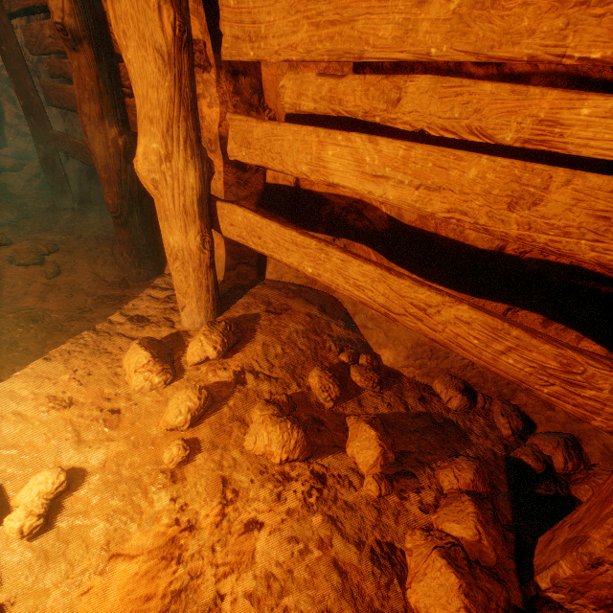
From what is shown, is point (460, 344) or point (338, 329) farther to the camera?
point (338, 329)

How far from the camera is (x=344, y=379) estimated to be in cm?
229

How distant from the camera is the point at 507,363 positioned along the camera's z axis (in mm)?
1226

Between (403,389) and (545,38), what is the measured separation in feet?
6.54

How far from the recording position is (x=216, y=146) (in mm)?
2682

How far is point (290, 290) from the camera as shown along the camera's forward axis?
2869 mm

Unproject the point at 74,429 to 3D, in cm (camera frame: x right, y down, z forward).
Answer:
(-138, 73, 182)

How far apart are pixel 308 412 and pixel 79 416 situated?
55.4 inches

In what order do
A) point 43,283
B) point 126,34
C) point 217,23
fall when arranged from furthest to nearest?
point 43,283 > point 217,23 > point 126,34

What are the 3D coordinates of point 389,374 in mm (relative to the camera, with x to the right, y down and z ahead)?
(649, 537, 2402)

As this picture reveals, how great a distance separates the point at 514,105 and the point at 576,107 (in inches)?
6.0

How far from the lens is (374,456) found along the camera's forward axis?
64.7 inches

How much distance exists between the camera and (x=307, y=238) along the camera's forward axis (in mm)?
1711

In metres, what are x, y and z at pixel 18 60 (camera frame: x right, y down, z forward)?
(-3.43, -2.92, 3.65)

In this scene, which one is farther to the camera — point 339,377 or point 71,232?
point 71,232

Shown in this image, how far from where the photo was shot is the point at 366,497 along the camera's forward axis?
155cm

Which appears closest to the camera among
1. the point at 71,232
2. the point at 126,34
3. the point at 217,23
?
the point at 126,34

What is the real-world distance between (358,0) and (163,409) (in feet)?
7.39

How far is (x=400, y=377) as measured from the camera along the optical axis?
2379mm

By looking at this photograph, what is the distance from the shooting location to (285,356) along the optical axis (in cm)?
234

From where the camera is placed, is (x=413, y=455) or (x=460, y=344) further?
(x=413, y=455)

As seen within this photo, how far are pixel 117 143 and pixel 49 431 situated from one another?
7.08ft

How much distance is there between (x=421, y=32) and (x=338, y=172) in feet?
1.82
